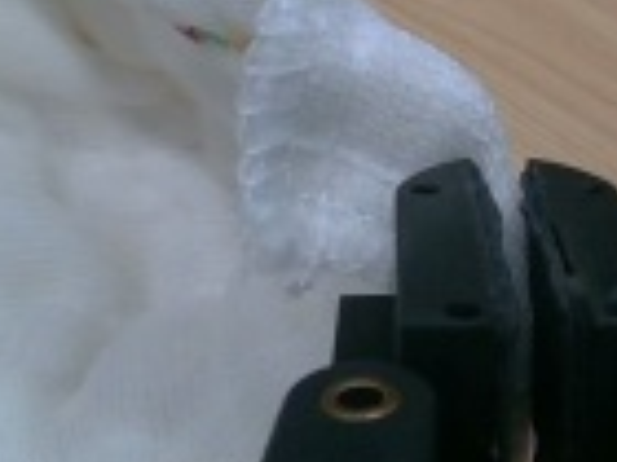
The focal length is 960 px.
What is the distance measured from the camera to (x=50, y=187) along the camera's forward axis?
0.204 m

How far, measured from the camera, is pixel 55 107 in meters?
0.200

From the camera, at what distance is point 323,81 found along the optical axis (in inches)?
4.07

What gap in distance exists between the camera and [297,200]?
112mm

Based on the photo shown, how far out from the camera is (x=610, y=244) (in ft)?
0.272

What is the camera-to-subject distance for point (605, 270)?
7.9cm

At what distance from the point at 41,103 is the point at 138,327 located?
0.164ft

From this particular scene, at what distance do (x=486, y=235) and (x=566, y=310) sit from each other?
0.040 feet

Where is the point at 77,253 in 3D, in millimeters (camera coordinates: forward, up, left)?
(198, -4, 45)

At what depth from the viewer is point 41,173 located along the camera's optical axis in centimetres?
20.4

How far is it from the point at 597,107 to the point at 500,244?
17.8 centimetres

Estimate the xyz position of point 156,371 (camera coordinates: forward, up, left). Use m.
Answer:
(0.181, -0.025, 0.027)

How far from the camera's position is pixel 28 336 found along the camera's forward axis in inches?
7.47

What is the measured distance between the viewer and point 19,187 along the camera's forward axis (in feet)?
0.666

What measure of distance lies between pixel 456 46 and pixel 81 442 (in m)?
0.148

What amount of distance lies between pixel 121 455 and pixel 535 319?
0.336 ft

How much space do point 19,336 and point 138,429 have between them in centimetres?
3.3

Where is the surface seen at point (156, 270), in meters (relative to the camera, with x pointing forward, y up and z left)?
(0.199, -0.008, 0.030)
